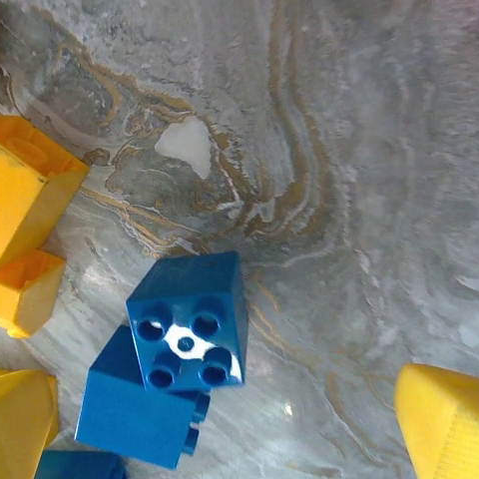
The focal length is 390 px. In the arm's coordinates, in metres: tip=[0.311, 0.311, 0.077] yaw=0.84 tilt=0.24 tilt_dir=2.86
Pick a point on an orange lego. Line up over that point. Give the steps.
Orange lego: pixel (12, 298)
Going straight down, the gripper lands at: (230, 344)
Gap right in the picture ≈ -0.071 m
Gap up in the picture ≈ 0.010 m
Picture right, in the arm's axes = (cos(yaw), sin(yaw)) = (cos(0.84), sin(0.84)) = (0.667, 0.745)
Picture up, in the arm's axes = (-sin(yaw), cos(yaw)) = (-0.745, 0.667)
Move = gap right × picture right + gap up × picture up = -0.071 × (0.667, 0.745) + 0.010 × (-0.745, 0.667) = (-0.055, -0.046) m
Goal = tip + move = (0.311, 0.311) + (-0.055, -0.046) = (0.256, 0.265) m
Distance to move = √((-0.055)² + (-0.046)²) = 0.072 m
Lined up to begin with (within 0.02 m)? 0.072 ≥ 0.02, so no
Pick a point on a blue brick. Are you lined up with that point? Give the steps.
Blue brick: pixel (188, 306)
Going straight down, the gripper lands at: (230, 344)
Gap right in the picture ≈ -0.011 m
Gap up in the picture ≈ 0.011 m
Picture right, in the arm's axes = (cos(yaw), sin(yaw)) = (cos(0.84), sin(0.84)) = (0.667, 0.745)
Picture up, in the arm's axes = (-sin(yaw), cos(yaw)) = (-0.745, 0.667)
Move = gap right × picture right + gap up × picture up = -0.011 × (0.667, 0.745) + 0.011 × (-0.745, 0.667) = (-0.016, -0.001) m
Goal = tip + move = (0.311, 0.311) + (-0.016, -0.001) = (0.295, 0.310) m
Distance to move = √((-0.016)² + (-0.001)²) = 0.016 m
Lined up (within 0.02 m)? 0.016 < 0.02, so yes
